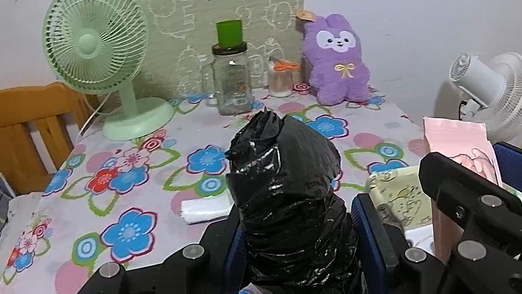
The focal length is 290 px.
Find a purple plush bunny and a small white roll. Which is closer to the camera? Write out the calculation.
Purple plush bunny: pixel (331, 46), depth ≈ 61.0 cm
Small white roll: pixel (211, 207), depth ≈ 32.8 cm
Compare the depths: 32.8 < 61.0
Closer to the camera: small white roll
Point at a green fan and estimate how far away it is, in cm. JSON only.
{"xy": [95, 30], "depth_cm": 35.8}
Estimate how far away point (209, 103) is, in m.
0.642
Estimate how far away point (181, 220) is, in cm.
33.0
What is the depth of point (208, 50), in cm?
65.3
